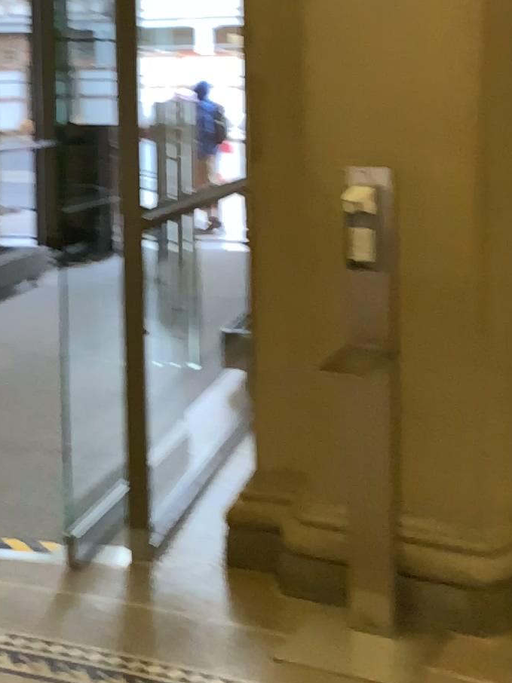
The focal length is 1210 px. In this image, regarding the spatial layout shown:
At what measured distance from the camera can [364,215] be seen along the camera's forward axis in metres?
3.60

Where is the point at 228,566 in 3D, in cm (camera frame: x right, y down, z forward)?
(-9, 73, 404)

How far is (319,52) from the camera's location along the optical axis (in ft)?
11.8

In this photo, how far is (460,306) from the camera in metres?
3.59

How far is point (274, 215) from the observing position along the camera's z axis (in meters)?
3.89

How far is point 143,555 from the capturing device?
157 inches

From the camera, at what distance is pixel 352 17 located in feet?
11.6

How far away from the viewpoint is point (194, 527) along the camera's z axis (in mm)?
4346

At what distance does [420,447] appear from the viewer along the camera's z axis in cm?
370

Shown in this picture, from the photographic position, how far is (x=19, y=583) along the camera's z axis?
3.93m
